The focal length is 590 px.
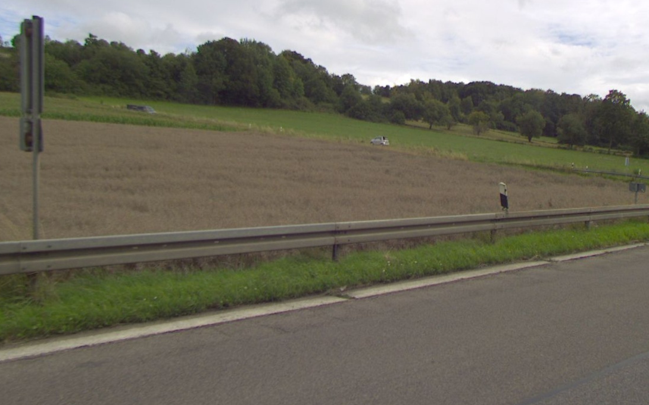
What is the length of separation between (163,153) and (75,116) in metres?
33.2

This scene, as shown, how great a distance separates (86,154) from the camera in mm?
38964

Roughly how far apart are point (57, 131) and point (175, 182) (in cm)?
2874

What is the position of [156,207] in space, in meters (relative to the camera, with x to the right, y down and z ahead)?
(-5.89, 0.15, 21.34)

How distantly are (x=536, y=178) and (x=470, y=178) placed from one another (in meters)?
9.64

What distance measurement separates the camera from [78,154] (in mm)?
38894

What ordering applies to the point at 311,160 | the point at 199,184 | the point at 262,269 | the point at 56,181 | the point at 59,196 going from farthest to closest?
the point at 311,160 → the point at 199,184 → the point at 56,181 → the point at 59,196 → the point at 262,269

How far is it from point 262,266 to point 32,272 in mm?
2775

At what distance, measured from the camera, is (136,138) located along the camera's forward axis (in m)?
54.2

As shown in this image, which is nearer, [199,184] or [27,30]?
[27,30]

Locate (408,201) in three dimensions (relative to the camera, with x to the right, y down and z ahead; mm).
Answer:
(4372, -29, 30483)

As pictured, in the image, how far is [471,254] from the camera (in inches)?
384

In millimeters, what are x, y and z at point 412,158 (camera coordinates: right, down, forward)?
(9247, -4414, 60758)

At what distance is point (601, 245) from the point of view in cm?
1242

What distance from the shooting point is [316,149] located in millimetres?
62660

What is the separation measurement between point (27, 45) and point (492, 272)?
6.78 m

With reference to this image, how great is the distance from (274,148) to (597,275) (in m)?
49.3

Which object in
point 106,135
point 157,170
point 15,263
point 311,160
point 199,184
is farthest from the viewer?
point 106,135

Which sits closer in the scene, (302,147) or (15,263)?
(15,263)

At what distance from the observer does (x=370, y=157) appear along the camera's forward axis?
187 ft

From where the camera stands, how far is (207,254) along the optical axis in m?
7.14

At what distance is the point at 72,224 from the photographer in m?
16.6

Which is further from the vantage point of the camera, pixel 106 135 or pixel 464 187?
pixel 106 135
